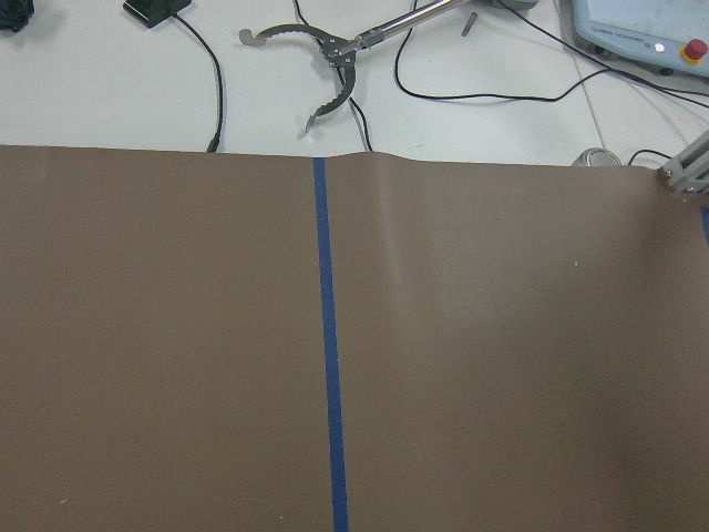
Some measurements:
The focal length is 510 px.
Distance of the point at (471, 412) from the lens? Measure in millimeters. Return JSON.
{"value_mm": 408}

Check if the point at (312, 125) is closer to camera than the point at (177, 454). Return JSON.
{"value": false}

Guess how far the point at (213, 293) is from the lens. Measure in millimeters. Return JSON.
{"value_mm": 411}

